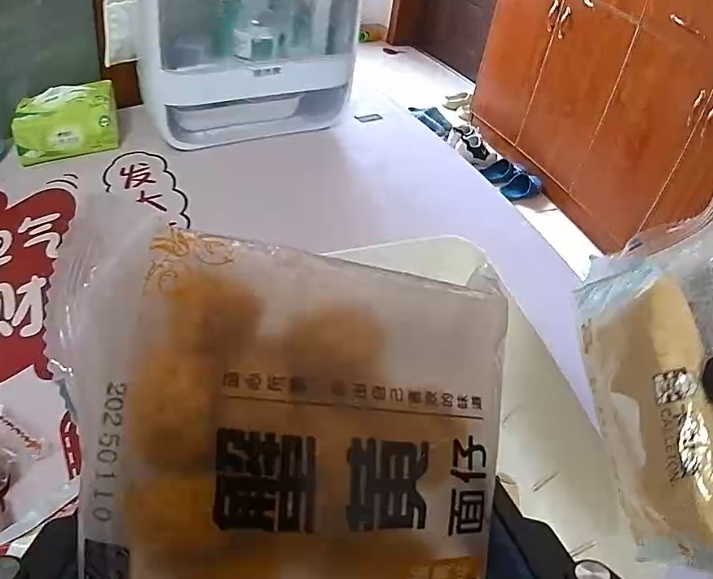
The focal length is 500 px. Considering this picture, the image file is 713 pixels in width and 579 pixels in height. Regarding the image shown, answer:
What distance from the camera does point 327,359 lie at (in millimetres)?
89

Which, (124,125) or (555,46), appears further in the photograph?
(555,46)

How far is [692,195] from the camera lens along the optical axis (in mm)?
1378

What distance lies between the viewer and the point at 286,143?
0.594 m

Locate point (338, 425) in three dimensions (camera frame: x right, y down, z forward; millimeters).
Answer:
(-3, 24, 86)

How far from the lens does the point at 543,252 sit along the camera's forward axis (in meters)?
0.530

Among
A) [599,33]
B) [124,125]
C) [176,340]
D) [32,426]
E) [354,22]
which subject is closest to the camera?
[176,340]

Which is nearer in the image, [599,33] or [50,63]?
[50,63]

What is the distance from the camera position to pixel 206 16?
0.454 meters

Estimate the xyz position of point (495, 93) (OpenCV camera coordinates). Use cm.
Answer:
(62.9, -86.8, 203.9)

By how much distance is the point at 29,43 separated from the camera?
1.695 feet

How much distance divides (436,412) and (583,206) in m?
1.966

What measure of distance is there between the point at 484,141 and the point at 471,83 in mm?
783

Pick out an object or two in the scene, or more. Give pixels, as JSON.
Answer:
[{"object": "long cake packet", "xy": [681, 416]}]

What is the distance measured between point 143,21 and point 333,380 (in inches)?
19.81

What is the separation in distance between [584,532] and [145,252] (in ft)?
1.058

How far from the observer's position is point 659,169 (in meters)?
1.465

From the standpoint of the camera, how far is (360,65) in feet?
8.747
